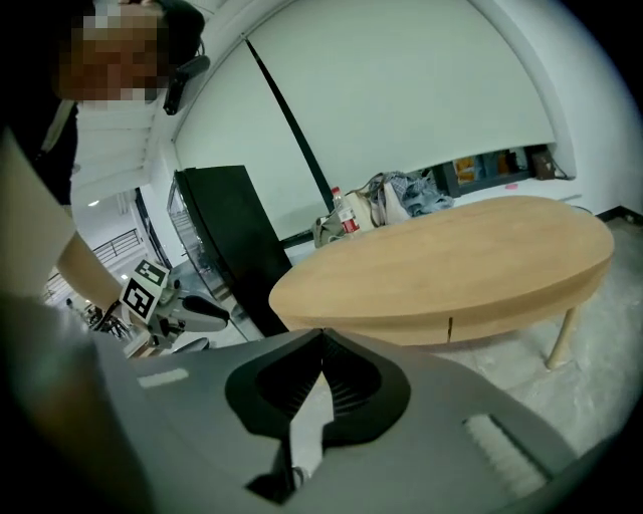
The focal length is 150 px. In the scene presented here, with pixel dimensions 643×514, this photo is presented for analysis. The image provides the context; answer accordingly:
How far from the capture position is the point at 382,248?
1.414ft

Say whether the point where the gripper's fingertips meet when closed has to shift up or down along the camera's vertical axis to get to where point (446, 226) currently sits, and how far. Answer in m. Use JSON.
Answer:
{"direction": "up", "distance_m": 0.136}

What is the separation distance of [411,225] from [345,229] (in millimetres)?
255

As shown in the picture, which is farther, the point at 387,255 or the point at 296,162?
the point at 296,162

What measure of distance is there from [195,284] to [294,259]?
4.569 ft

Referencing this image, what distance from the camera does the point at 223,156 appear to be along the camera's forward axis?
1.165 m

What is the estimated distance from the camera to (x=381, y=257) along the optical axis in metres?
0.383

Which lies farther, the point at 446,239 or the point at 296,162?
the point at 296,162

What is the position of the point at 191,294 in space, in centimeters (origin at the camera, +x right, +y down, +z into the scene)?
(-25.7, 7.7, 23.2)

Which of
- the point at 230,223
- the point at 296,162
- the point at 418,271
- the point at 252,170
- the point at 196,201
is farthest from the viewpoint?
the point at 252,170

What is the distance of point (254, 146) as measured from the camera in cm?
102.6

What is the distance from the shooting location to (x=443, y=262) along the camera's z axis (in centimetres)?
25.0

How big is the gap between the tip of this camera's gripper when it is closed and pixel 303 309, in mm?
224

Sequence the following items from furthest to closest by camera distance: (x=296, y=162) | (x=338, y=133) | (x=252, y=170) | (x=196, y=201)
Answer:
1. (x=252, y=170)
2. (x=296, y=162)
3. (x=338, y=133)
4. (x=196, y=201)

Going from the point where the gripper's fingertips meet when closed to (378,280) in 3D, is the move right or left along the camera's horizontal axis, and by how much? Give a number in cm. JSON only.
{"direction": "right", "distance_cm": 11.8}

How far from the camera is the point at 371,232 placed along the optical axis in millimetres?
617

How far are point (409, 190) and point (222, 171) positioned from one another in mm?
938

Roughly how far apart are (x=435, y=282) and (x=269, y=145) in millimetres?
1331

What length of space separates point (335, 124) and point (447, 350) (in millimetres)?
1339

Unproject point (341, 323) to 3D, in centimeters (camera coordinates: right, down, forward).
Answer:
(3.0, 12.4, 25.8)

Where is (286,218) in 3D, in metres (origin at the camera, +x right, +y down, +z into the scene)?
(-0.320, -0.310, 1.247)

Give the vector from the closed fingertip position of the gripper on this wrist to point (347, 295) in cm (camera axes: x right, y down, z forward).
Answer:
(5.3, 3.0, 19.2)

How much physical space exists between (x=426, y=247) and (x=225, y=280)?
0.730 metres

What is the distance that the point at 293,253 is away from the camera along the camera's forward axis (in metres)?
1.220

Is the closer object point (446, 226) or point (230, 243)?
point (446, 226)

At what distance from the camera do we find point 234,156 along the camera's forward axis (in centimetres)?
112.9

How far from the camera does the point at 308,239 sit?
4.548ft
